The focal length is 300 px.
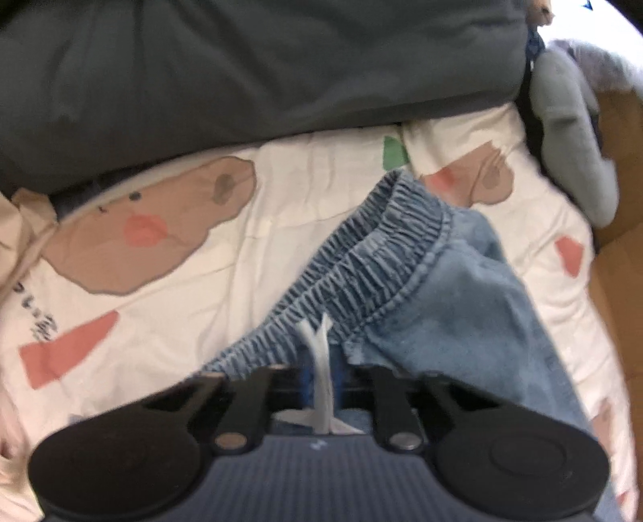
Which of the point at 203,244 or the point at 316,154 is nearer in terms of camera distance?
the point at 203,244

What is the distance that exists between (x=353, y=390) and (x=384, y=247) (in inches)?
3.98

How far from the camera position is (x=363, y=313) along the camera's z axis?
17.4 cm

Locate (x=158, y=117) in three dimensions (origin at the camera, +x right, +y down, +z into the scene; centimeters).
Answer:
(-12.9, -12.8, 18.7)

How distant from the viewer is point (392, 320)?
0.18 meters

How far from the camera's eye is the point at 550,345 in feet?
0.76

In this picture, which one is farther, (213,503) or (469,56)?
(469,56)

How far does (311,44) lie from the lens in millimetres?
189

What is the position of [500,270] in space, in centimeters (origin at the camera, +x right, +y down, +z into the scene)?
(12.1, -0.4, 17.1)

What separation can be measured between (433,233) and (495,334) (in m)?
0.08

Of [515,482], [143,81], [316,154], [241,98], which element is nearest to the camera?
[515,482]

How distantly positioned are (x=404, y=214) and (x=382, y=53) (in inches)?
6.64

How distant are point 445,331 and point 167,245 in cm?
21.4

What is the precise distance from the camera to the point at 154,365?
0.573ft

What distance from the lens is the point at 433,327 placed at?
0.576 feet

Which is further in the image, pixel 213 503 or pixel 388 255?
pixel 388 255

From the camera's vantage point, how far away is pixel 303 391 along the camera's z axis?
0.308 feet

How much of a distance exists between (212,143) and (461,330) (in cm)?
25.6

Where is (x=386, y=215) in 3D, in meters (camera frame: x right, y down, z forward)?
(0.044, -0.040, 0.186)

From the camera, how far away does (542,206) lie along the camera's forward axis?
0.28m

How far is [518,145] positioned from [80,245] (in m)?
0.52

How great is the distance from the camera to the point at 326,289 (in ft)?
0.56

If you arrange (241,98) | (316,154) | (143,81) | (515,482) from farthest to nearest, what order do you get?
(316,154) → (241,98) → (143,81) → (515,482)
